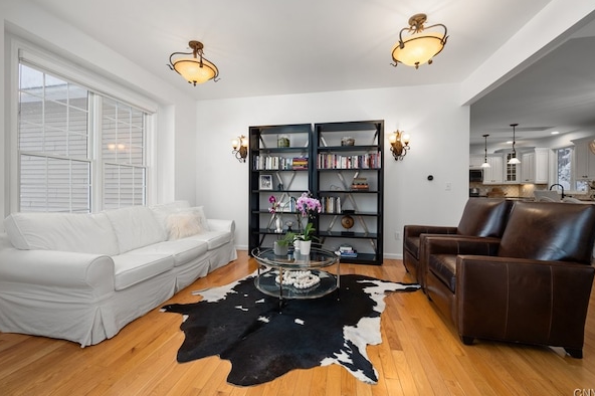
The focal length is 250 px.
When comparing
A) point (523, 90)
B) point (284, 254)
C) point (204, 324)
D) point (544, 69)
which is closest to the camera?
point (204, 324)

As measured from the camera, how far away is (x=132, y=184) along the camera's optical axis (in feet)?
11.8

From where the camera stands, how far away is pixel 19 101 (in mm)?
2242

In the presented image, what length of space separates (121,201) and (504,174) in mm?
10672

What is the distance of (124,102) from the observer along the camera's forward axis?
10.9 ft

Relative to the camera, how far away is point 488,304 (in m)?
1.76

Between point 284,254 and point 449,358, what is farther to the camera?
point 284,254

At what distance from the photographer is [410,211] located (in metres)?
4.01

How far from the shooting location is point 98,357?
5.36 feet

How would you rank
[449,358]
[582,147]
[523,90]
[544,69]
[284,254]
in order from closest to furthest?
[449,358]
[284,254]
[544,69]
[523,90]
[582,147]

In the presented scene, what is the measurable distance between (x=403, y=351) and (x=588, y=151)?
7.95 metres

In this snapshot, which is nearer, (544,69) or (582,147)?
(544,69)

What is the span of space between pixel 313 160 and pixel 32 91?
3.23 m

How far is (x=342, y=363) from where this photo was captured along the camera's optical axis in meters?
1.61

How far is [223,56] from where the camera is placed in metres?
3.01

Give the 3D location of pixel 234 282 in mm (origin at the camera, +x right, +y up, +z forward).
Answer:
(-739, -988, 2935)

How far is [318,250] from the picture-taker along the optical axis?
2.88 meters

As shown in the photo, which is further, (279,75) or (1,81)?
(279,75)

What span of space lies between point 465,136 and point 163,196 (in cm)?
484

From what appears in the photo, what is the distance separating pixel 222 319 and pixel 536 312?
7.38 feet

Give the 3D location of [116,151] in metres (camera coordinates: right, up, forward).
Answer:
(-2.43, 0.63, 3.28)

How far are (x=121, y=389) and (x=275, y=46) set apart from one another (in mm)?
3187

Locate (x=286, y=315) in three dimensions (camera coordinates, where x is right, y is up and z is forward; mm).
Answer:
(-96, -1014, 2201)
